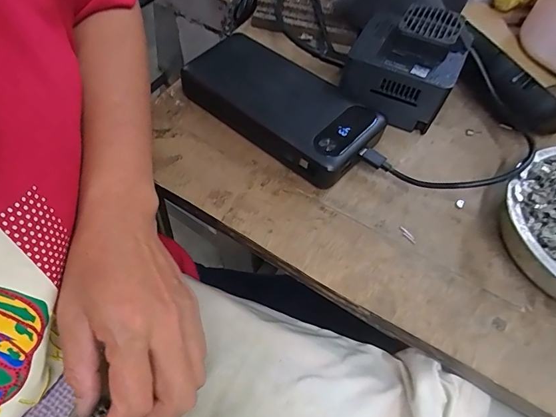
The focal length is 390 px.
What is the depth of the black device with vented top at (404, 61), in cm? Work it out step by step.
Endpoints: (455, 12), (388, 124)
True size ≈ 10.0 cm
Apparent size = √((455 - 388)² + (124 - 12)²) = 131 px
Depth = focal length × true size / apparent size = 390 × 10.0 / 131 = 29.8 cm
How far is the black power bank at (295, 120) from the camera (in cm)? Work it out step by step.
Endpoints: (197, 55), (357, 161)
True size ≈ 14.9 cm
Apparent size = √((357 - 197)² + (161 - 55)²) = 192 px
Depth = focal length × true size / apparent size = 390 × 14.9 / 192 = 30.3 cm
